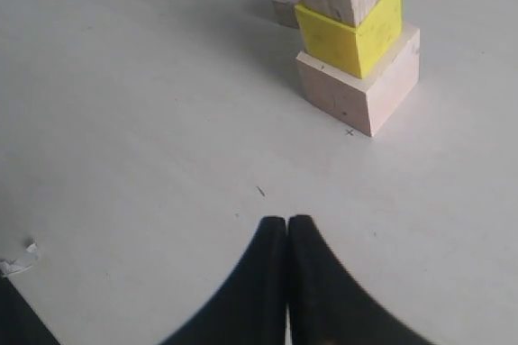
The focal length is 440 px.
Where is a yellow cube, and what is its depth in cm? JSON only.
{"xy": [351, 49], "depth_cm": 35.4}
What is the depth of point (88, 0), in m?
0.664
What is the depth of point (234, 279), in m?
0.085
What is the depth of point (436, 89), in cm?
45.6
